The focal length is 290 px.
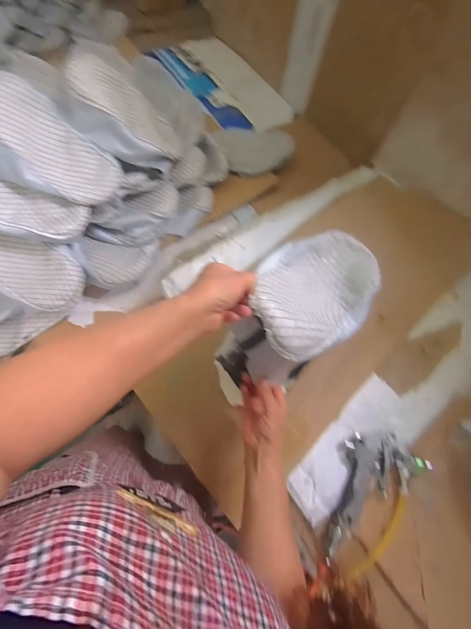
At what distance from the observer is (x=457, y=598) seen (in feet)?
1.476

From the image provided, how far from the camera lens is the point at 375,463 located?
0.520 metres

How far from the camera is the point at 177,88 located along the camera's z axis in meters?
1.077

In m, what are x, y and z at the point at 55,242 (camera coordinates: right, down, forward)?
(-0.445, -0.179, 0.726)

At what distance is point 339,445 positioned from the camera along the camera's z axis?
1.770ft

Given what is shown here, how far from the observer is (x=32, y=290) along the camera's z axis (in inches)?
27.62

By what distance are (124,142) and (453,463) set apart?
3.207 ft

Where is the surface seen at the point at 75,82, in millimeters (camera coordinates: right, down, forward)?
(-346, -501, 636)

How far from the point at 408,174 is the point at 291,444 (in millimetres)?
902

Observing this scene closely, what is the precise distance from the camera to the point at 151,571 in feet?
0.632

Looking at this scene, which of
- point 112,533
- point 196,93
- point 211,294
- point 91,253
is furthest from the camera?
point 196,93

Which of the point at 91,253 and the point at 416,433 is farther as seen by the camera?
the point at 91,253

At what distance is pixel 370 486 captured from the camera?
0.512m

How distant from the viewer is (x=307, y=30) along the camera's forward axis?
0.957m

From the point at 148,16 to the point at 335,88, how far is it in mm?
1171

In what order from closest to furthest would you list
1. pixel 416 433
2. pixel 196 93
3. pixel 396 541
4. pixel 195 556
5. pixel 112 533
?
pixel 112 533 → pixel 195 556 → pixel 396 541 → pixel 416 433 → pixel 196 93

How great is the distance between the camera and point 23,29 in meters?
1.243

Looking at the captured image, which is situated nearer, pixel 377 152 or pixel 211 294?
pixel 211 294

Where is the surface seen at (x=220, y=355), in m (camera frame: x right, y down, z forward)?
(-0.029, 0.077, 0.557)

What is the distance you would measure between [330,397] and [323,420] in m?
0.047

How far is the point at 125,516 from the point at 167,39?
6.993ft

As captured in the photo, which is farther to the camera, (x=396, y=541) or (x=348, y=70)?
(x=348, y=70)

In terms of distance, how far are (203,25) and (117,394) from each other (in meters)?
2.017
